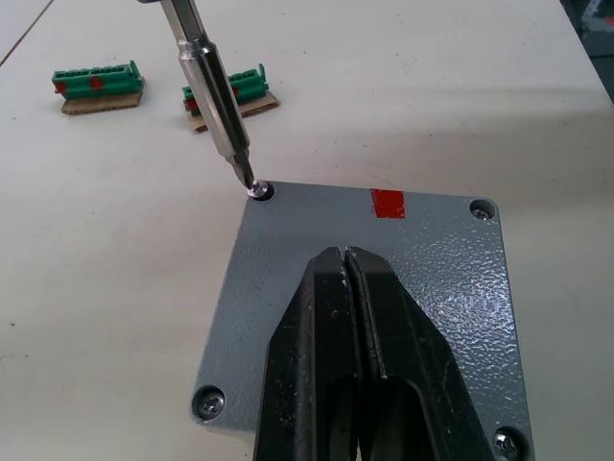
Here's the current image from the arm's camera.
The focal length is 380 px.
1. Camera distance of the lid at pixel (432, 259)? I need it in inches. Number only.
4.0
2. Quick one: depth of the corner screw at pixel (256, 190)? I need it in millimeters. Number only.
114
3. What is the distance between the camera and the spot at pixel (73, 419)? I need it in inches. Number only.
5.1
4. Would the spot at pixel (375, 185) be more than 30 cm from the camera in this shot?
nope
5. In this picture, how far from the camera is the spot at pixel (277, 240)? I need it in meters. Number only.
0.106
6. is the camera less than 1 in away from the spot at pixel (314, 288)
nope
